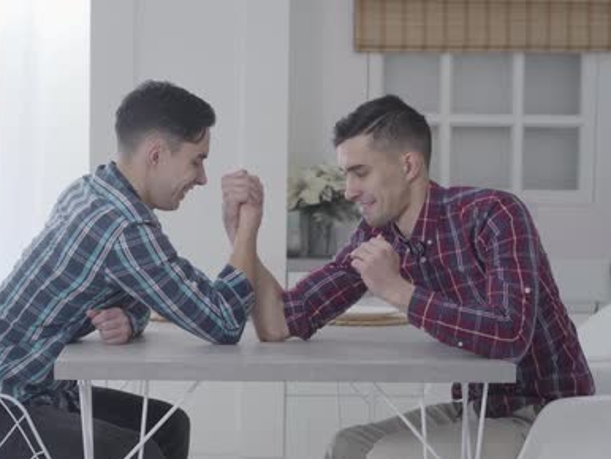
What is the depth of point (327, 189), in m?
4.609
